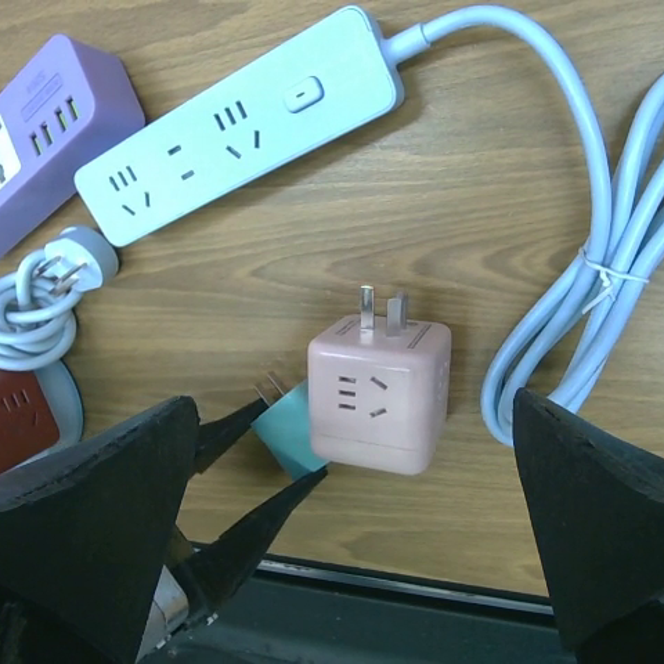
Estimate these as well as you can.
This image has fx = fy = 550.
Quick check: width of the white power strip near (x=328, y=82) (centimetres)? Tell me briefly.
Around 4.3 cm across.
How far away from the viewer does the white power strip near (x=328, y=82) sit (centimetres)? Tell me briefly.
Looks like 23.0 cm.
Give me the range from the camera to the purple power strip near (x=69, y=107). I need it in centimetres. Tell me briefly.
26.4 cm or so.
